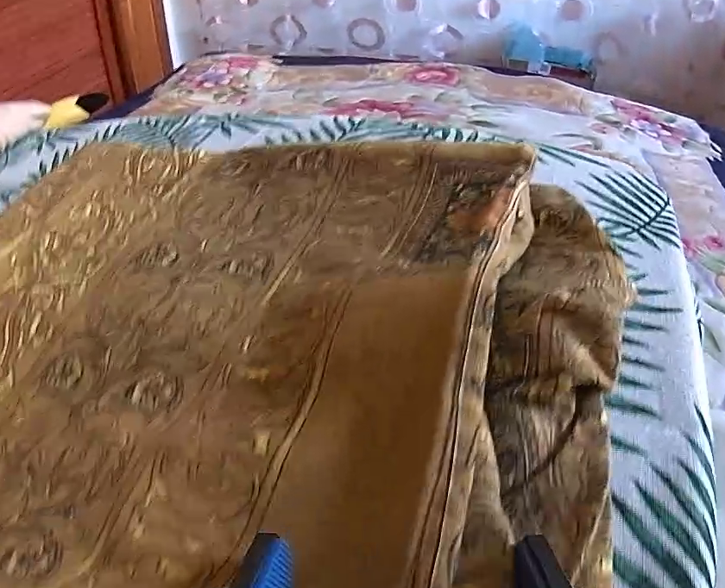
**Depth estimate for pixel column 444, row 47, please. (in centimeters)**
It's 182.6 centimeters away.

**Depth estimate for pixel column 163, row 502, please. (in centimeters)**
It's 12.8 centimeters away.

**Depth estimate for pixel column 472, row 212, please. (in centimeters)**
It's 20.8 centimeters away.

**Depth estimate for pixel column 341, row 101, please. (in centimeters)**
It's 113.3 centimeters away.

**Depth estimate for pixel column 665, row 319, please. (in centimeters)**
It's 18.3 centimeters away.

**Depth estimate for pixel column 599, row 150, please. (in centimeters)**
It's 94.9 centimeters away.

